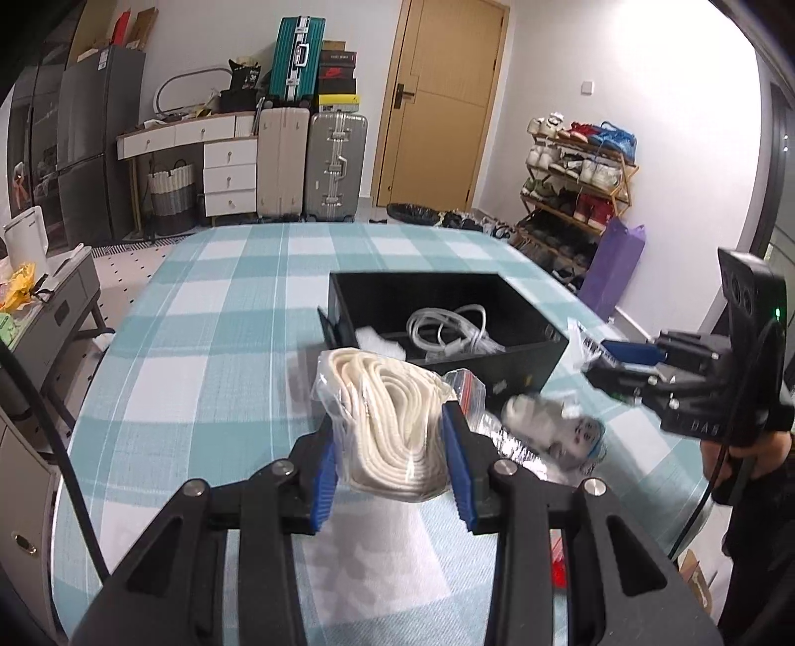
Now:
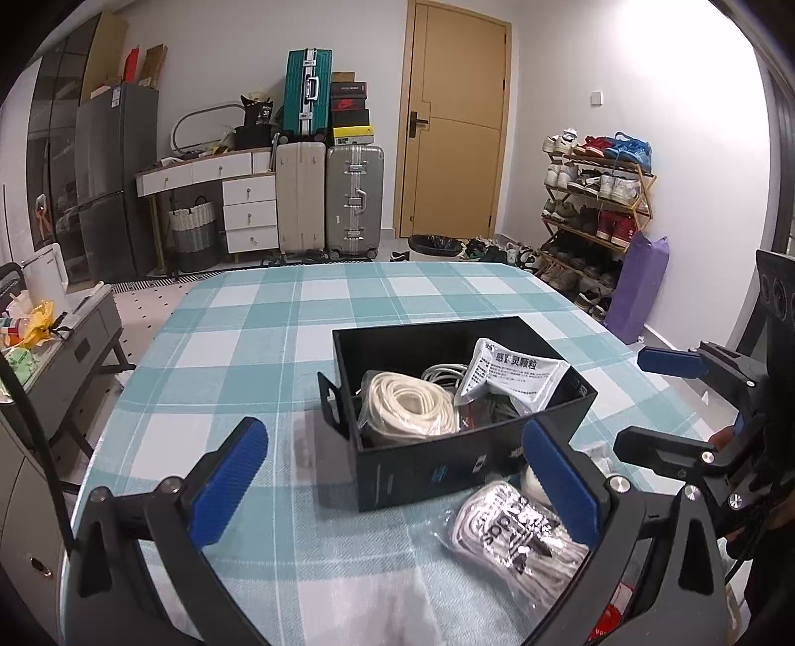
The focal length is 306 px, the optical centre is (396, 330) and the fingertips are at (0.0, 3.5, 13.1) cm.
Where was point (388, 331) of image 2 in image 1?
[380, 275]
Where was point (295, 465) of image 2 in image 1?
[290, 399]
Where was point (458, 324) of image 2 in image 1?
[443, 275]
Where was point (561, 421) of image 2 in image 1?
[535, 363]
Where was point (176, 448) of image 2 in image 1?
[171, 389]
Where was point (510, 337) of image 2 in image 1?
[488, 290]
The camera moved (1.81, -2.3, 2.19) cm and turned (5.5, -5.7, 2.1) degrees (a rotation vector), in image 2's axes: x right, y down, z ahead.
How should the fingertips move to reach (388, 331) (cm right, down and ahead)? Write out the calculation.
Match in image 1: (380, 275)
Lens distortion: small
Without the rotation = (380, 275) rotated by (-5.5, 5.7, -2.1) degrees = (409, 305)
Parallax in y = 305 - 331 = -26 px
Pixels from centre = 305 - 330 = -25 px
Depth = (focal length * move down - pixels from centre * move ahead) / parallax = (306 * (-2.3) - (-25) * 2.19) / (-26) = (-703.8 - (-54.75)) / (-26) = -649.05 / (-26) = 25.0 cm
Right of the camera = (x - centre x) * depth / focal length = (388 - 396) * 25.0 / 306 = -0.7 cm
Down from the camera = (y - centre y) * depth / focal length = (331 - 330) * 25.0 / 306 = 0.1 cm
From the fingertips = (right, down, depth) - fingertips = (-0.7, 0.1, 25.0) - (0.0, 3.5, 13.1) = (-0.7, -3.4, 11.9) cm
Between the fingers? no
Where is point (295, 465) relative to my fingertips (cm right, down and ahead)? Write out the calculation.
Match in image 1: (290, 399)
Lens distortion: too large to triangulate
Depth ~ 20.5 cm
Right of the camera ~ -7.6 cm
Down from the camera ~ 10.2 cm
From the fingertips = (right, down, depth) - fingertips = (-7.6, 10.2, 20.5) - (0.0, 3.5, 13.1) = (-7.6, 6.7, 7.4) cm
Between the fingers? no
